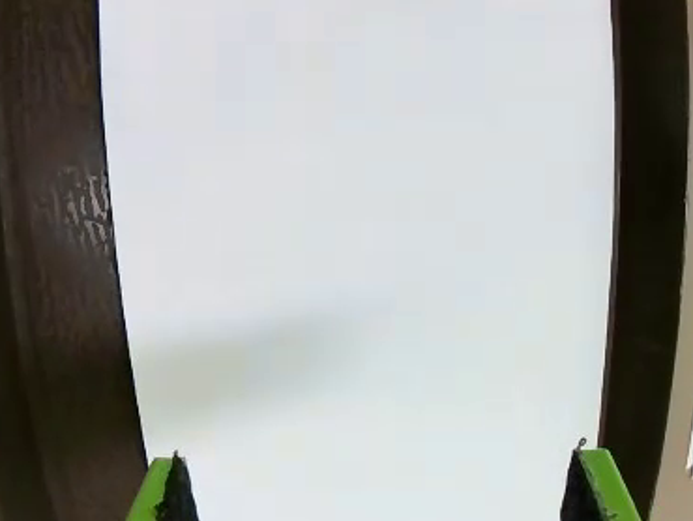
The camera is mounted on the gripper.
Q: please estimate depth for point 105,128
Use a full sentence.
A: The distance between the lens and point 105,128 is 17.5 centimetres.
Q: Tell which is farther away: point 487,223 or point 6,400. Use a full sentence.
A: Seen from the camera, of point 487,223 and point 6,400 the further one is point 487,223.
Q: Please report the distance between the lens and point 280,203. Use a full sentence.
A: The picture puts point 280,203 at a depth of 20.6 centimetres.
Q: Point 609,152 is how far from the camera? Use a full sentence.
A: From the lens, point 609,152 is about 28.0 centimetres away.
